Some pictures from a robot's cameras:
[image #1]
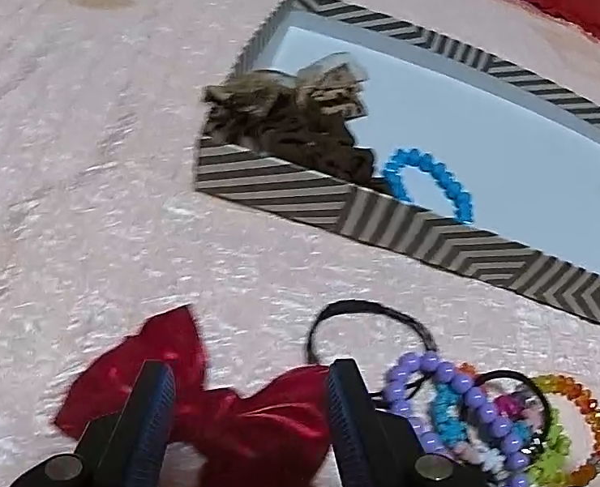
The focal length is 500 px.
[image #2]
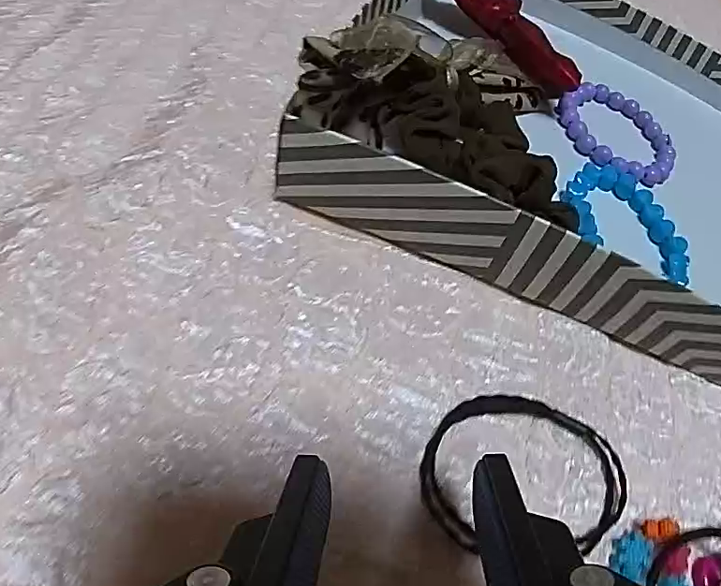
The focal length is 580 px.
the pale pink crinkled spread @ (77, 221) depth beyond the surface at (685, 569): 0.04 metres
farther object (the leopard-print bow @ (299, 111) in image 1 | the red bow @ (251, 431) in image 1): the leopard-print bow
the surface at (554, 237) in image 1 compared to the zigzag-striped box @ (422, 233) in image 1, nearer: the zigzag-striped box @ (422, 233) in image 1
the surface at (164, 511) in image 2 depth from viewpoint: 0.13 metres
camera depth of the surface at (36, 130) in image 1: 0.27 metres
